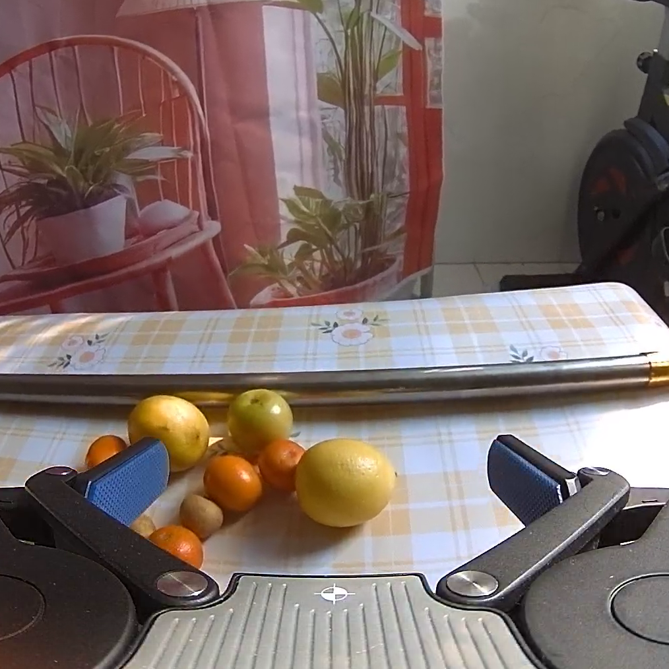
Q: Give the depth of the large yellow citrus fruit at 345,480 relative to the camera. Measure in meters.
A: 0.275 m, roughly.
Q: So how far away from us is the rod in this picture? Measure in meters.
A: About 0.373 m from the camera.
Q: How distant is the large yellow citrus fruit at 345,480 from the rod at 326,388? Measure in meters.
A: I'd say 0.106 m.
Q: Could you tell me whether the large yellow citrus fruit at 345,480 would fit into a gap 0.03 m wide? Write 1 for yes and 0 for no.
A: 0
